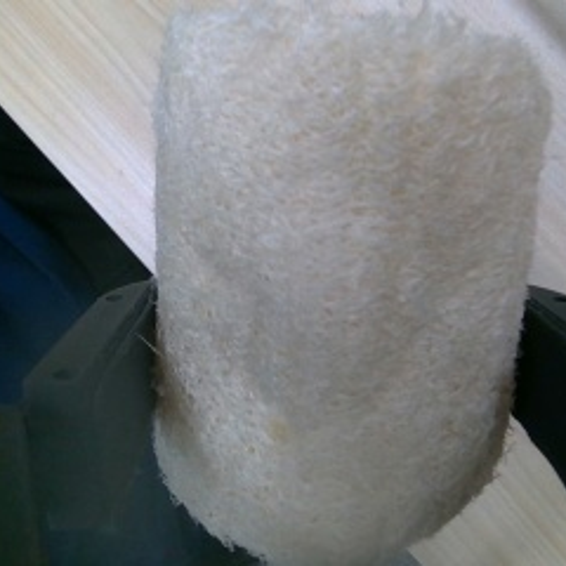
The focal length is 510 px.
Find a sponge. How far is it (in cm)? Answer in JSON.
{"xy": [340, 272], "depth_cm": 6.5}
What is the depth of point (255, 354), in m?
0.072
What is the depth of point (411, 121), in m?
0.060
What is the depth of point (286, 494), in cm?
7.7
